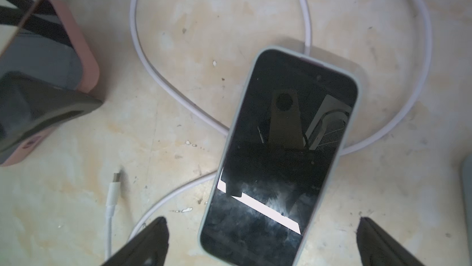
> Looking at the image, does the phone at pixel (296, 111) sit to the right of the end effector? (yes/no)
yes
> you need to point at the phone at pixel (296, 111) - up or down in your camera picture?
up
> Let me know the depth of the phone at pixel (296, 111). Answer in millimetres. Just the number.
131
